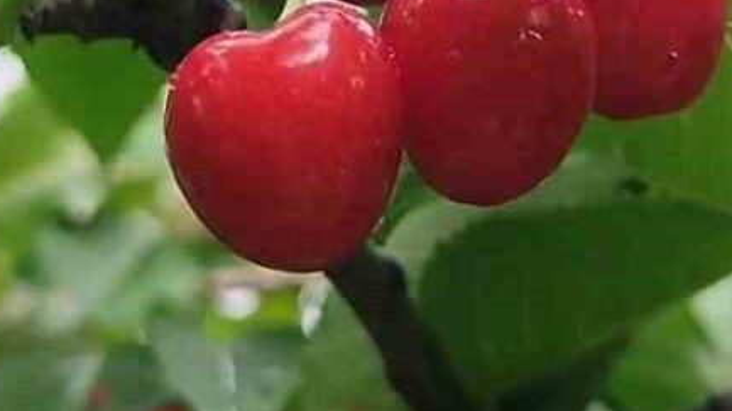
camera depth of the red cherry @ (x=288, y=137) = 265 millimetres
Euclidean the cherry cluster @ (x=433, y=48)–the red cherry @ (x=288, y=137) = 19 millimetres
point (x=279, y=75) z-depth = 267 millimetres
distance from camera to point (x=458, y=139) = 276 millimetres
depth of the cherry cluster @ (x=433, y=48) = 277 millimetres
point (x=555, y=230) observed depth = 364 millimetres
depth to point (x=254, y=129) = 266 millimetres
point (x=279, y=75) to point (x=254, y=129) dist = 5 millimetres
